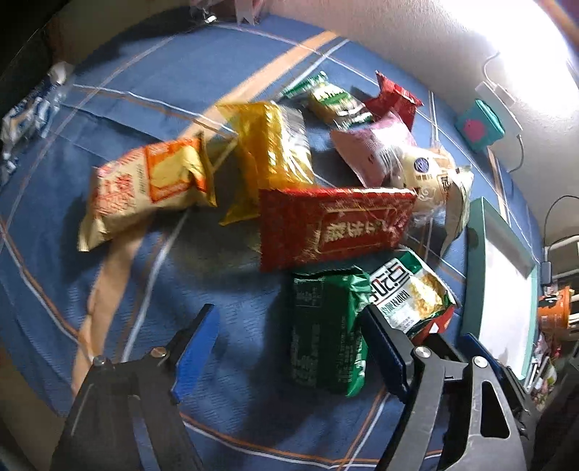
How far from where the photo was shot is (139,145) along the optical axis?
145 millimetres

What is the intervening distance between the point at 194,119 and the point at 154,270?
13.4 centimetres

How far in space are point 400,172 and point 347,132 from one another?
5.4cm

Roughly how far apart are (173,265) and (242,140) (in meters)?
0.093

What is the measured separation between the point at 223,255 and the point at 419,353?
0.412 feet

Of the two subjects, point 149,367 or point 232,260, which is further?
point 232,260

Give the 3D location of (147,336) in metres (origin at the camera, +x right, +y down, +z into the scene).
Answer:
(-0.093, 0.058, 0.118)

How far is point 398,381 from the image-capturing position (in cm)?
6.3

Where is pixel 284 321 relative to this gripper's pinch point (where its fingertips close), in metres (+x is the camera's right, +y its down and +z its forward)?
(-0.003, 0.013, 0.012)

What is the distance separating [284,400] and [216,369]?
5.1 cm

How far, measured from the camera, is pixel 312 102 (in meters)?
0.183

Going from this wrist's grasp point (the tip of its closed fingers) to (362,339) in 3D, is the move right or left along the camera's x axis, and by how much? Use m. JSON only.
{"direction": "right", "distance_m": 0.040}

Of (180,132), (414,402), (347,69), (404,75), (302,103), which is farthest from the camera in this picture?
(404,75)

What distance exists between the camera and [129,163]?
10.9cm

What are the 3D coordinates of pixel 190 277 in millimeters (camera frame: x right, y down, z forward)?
(-64, 19, 135)

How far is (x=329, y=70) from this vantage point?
226 mm

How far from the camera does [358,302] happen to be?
0.112 metres

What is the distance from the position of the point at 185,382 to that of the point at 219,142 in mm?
169

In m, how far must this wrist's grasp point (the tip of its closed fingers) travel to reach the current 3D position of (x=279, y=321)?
0.018

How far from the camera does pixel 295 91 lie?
0.186m

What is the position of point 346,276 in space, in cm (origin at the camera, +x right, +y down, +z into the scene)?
(3.1, 1.5, 11.8)

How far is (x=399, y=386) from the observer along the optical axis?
6.1 cm

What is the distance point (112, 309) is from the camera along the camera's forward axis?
0.115m

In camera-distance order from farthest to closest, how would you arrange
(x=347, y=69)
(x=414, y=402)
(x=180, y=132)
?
(x=347, y=69) > (x=180, y=132) > (x=414, y=402)

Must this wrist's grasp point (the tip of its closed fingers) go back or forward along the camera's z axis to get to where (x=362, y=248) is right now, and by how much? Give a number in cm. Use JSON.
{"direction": "forward", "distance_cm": 2.7}

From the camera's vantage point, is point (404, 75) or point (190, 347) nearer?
point (190, 347)

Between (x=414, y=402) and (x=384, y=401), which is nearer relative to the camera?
(x=414, y=402)
